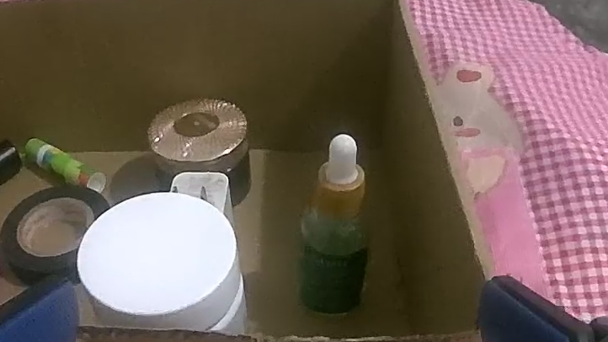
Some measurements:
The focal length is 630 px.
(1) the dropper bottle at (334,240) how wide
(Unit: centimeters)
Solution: 3 centimeters
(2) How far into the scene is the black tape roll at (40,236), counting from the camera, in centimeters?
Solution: 33 centimeters
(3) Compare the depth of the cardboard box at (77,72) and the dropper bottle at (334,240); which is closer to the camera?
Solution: the dropper bottle
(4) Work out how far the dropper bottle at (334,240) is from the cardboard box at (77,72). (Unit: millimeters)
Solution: 197 millimeters
